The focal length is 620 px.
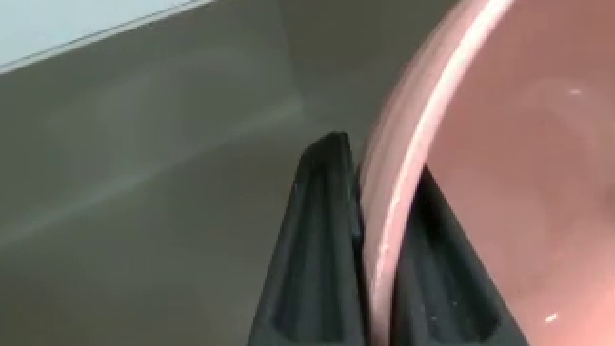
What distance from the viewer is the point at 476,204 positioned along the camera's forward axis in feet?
0.50

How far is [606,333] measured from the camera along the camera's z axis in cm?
16.7

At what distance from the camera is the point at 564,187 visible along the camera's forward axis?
163mm

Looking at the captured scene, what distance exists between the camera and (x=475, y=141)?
0.15 metres

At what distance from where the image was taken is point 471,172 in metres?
0.15

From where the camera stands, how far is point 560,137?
0.16 metres

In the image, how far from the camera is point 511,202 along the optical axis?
0.16 m

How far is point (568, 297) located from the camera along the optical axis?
0.17 m
